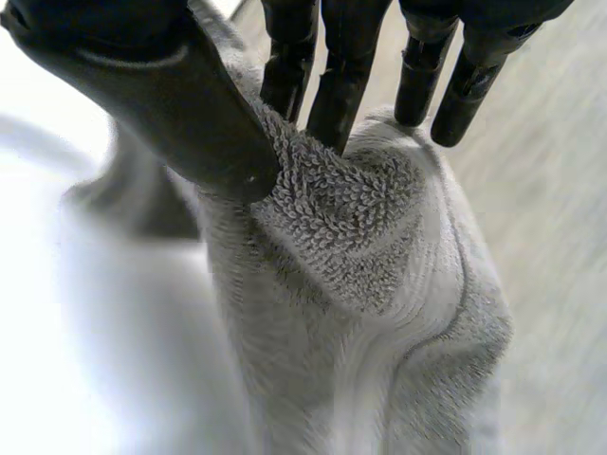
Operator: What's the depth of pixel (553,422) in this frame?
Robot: Around 20.4 in.
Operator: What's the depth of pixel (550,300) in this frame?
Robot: Around 21.2 in.
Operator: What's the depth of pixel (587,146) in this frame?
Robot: Around 21.3 in.
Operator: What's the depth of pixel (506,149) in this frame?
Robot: Around 23.3 in.
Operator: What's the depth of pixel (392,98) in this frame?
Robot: Around 27.4 in.
